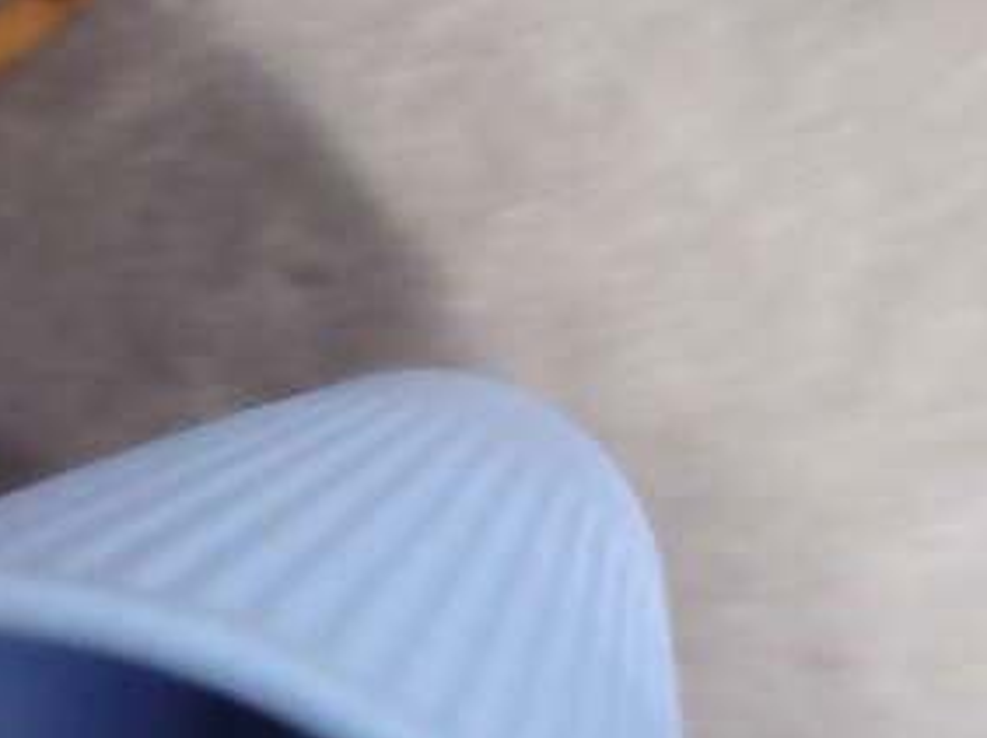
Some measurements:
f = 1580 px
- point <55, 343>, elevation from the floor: 0.000 metres
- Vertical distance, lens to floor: 0.240 metres
